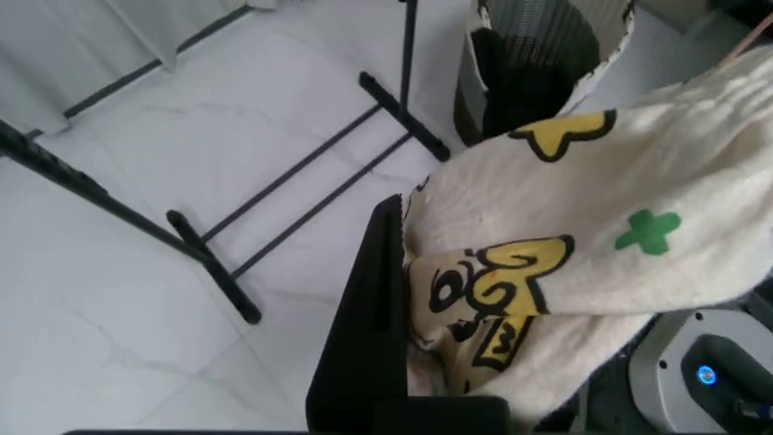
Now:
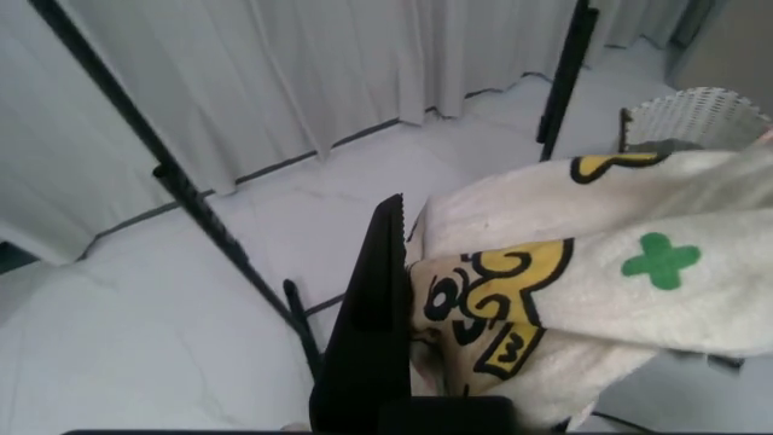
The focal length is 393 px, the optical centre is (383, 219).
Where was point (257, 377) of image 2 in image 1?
[169, 316]
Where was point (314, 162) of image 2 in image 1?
[162, 74]
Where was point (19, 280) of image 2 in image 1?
out of view
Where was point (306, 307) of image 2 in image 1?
[200, 234]
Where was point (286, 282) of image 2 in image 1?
[170, 213]
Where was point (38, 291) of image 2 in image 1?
out of view
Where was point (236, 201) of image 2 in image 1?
[75, 137]
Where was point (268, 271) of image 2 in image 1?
[145, 206]
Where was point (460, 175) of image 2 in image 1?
[331, 60]
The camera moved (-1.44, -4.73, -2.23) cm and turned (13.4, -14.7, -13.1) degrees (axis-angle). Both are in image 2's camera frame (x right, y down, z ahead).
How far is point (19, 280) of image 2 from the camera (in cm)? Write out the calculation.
Match in image 1: out of view, so can't triangulate
Depth ~ 135.4 cm
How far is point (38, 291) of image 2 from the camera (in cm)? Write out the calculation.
Match in image 1: out of view, so can't triangulate
Depth ~ 132.4 cm
